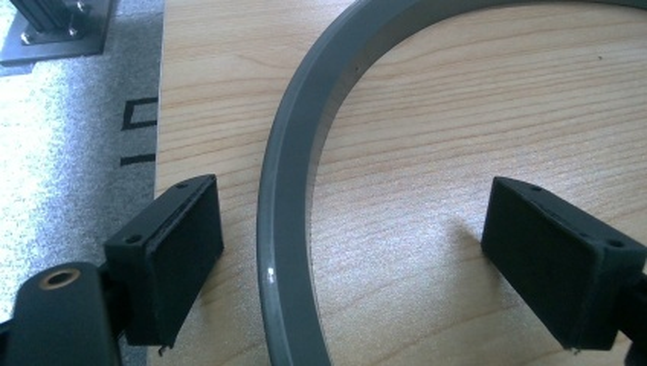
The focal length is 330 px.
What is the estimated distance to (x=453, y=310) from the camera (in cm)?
9.5

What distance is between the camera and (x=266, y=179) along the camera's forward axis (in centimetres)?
9.4

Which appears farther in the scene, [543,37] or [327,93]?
[543,37]

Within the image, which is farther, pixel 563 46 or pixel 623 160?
pixel 563 46

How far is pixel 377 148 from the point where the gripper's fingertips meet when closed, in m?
0.023

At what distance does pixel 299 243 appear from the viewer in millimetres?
89

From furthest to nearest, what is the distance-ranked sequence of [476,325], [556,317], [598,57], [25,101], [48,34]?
[48,34]
[25,101]
[598,57]
[476,325]
[556,317]

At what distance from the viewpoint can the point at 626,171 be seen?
0.116 m

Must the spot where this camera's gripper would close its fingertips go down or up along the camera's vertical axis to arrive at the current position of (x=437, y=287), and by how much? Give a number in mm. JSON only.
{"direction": "down", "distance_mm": 24}

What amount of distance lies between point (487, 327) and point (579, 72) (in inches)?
4.55

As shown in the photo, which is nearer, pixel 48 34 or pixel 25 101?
pixel 25 101

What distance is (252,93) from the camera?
132 millimetres

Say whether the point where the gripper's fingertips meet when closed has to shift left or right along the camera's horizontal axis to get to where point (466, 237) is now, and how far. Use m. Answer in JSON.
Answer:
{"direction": "right", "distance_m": 0.036}

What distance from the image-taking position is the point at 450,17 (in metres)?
0.153

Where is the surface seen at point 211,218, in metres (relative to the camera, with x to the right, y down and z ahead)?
(-0.029, 0.009, 0.086)

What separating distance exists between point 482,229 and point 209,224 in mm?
84

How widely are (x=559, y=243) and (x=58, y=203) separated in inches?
38.42

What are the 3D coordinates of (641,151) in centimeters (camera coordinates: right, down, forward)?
(11.6, -1.1, 12.0)

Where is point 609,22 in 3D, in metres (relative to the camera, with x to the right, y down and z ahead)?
(0.132, -0.074, 0.152)

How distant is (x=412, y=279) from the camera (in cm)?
9.9

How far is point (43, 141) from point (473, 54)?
106.3 cm

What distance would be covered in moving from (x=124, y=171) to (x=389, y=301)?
890 millimetres

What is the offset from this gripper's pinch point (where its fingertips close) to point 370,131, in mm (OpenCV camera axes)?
(8, -27, 10)

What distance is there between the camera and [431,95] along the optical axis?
132 millimetres

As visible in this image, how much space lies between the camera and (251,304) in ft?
0.314

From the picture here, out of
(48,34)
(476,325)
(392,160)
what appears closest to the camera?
(476,325)

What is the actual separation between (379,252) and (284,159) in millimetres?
41
